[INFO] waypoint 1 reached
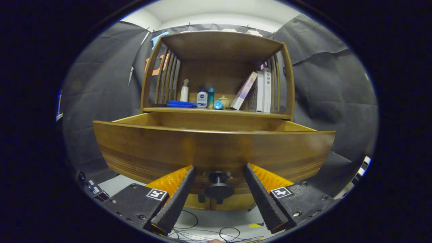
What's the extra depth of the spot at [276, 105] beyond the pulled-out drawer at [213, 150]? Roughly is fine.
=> 13 inches.
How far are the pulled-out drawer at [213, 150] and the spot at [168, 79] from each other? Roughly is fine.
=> 21 inches.
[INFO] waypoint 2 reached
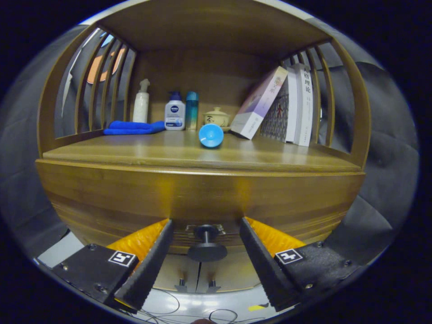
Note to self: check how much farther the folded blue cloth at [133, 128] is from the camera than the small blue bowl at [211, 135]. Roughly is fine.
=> 5 inches.
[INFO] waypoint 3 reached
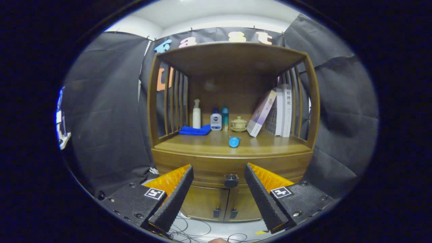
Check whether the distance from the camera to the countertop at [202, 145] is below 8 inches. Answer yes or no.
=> No.
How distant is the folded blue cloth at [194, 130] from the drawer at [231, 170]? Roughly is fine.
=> 12 inches.
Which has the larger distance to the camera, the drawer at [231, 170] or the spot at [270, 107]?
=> The spot at [270, 107].
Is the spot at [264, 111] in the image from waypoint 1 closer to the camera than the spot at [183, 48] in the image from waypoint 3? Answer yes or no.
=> No.
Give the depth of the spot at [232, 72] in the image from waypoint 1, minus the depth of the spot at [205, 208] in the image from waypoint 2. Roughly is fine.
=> 20 inches.
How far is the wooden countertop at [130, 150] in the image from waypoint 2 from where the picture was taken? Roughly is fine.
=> 6 inches.
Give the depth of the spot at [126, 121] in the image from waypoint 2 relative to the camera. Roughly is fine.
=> 12 inches.
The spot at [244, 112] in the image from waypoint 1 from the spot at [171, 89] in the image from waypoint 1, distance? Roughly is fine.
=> 18 inches.
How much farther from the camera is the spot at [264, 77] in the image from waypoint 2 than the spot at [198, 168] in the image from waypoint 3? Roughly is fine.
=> 2 inches.
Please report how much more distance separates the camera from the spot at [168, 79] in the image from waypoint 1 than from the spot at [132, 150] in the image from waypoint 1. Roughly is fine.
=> 14 inches.
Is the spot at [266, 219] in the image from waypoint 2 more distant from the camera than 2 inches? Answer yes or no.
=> Yes.
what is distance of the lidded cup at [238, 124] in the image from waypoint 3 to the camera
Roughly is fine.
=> 21 inches.
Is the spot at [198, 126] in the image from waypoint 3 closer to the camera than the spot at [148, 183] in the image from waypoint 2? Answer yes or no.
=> No.
